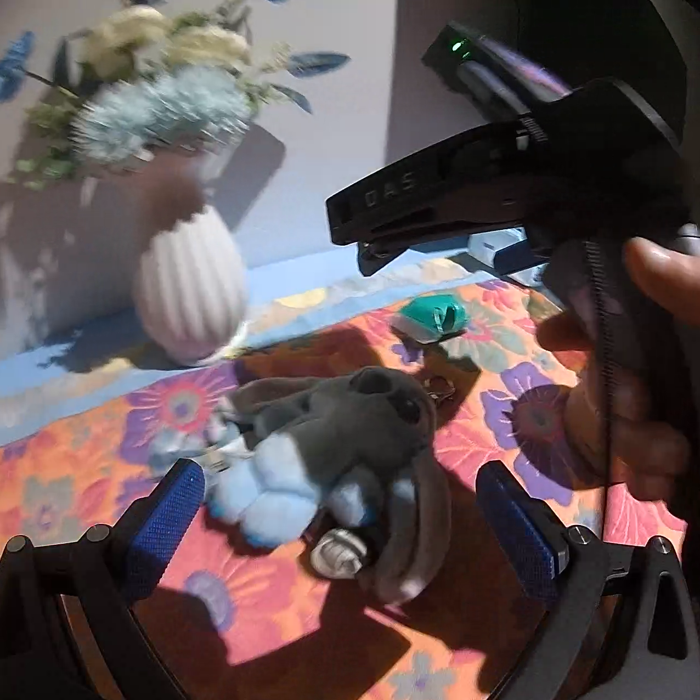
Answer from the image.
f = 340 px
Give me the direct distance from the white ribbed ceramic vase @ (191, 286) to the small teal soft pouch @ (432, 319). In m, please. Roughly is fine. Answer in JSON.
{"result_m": 0.18}

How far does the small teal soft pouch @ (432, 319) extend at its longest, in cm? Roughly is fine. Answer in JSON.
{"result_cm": 6}

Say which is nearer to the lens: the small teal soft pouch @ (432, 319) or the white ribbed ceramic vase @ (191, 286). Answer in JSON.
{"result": "white ribbed ceramic vase"}

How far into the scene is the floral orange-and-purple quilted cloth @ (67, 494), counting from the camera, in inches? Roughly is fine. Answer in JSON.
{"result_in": 7}

